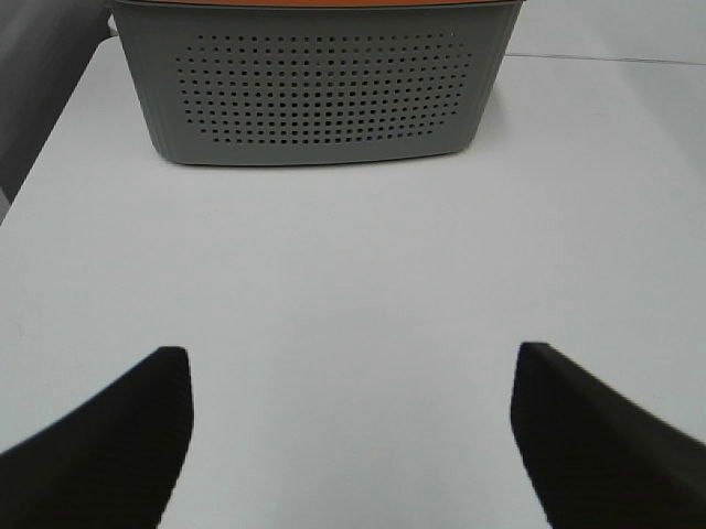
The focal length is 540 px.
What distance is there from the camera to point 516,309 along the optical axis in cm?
44.9

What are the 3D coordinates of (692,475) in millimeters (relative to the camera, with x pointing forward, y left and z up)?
(70, -44, -30)

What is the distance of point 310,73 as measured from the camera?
1.502 feet

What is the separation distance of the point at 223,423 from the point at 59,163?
32.0 cm

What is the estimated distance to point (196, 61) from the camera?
44.1cm

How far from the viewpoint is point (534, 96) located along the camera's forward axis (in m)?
0.662

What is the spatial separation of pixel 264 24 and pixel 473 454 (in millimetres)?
347

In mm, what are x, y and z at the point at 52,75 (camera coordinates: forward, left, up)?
(684, 372, 205)

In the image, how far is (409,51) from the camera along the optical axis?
18.05 inches

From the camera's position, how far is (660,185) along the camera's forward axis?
566 millimetres

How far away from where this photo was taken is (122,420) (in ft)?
0.286

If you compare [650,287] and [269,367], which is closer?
[269,367]

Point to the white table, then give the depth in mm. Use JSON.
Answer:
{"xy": [353, 287], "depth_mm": 453}

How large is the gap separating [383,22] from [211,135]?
0.185m

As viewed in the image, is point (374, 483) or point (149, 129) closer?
point (374, 483)

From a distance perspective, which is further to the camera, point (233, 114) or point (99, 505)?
point (233, 114)

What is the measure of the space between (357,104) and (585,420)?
431 millimetres

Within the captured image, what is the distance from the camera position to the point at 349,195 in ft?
1.724

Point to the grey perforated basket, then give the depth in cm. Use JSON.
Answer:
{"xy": [314, 99], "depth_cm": 47.9}
